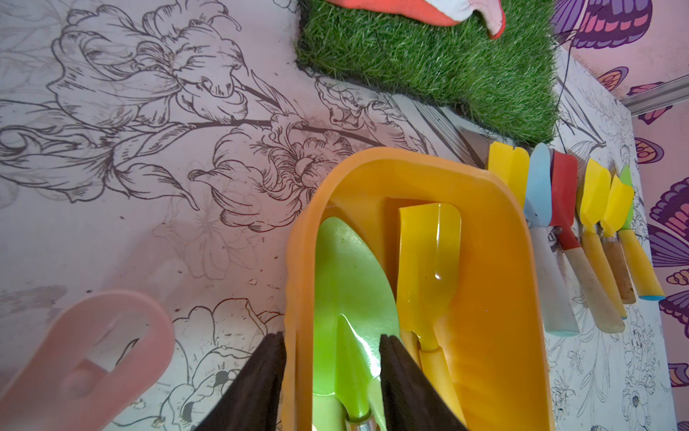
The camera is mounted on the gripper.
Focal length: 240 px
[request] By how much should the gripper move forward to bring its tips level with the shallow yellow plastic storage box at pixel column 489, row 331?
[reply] Roughly 48 millimetres.
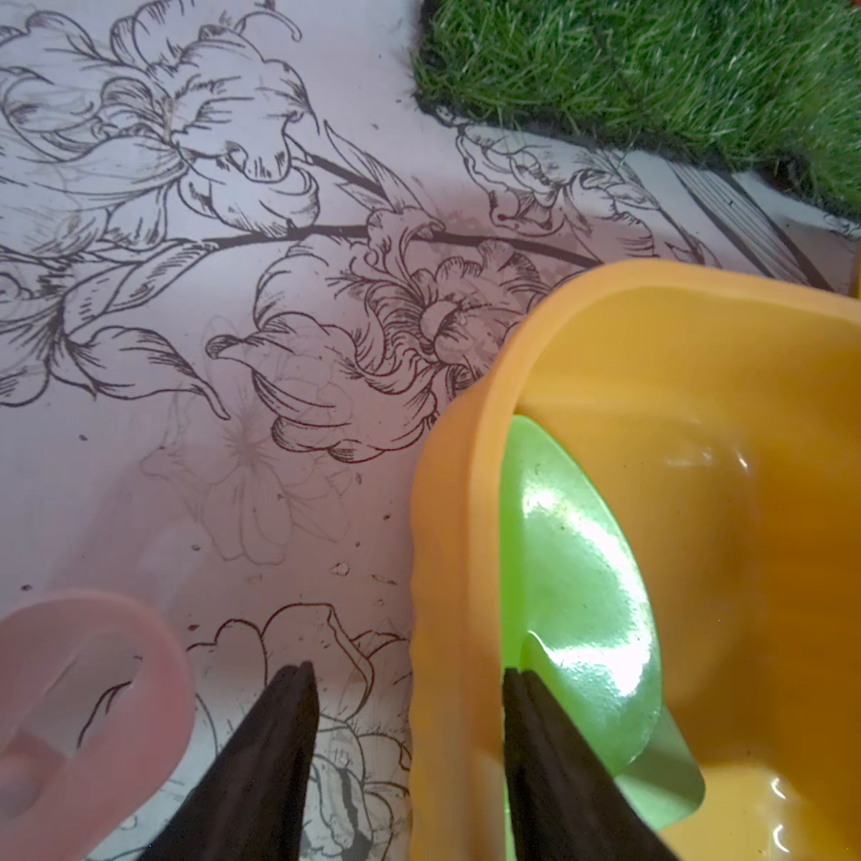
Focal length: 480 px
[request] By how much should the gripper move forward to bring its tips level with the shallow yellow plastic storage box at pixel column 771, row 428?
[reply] Roughly 71 millimetres.
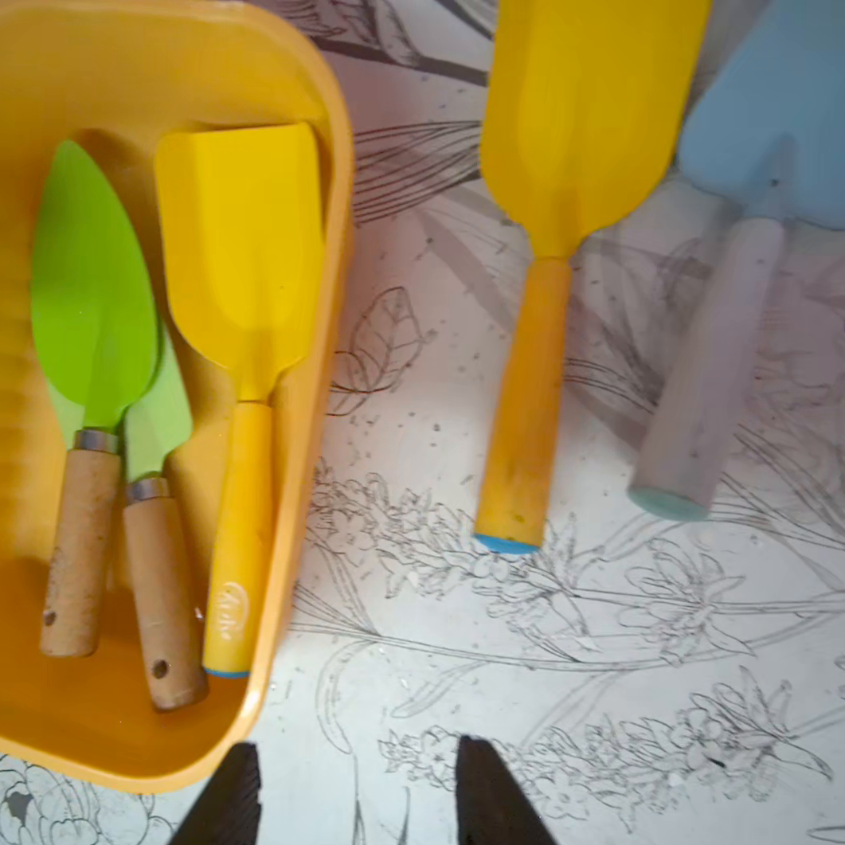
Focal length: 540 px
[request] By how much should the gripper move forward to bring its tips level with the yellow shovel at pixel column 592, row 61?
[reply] Roughly 178 millimetres.
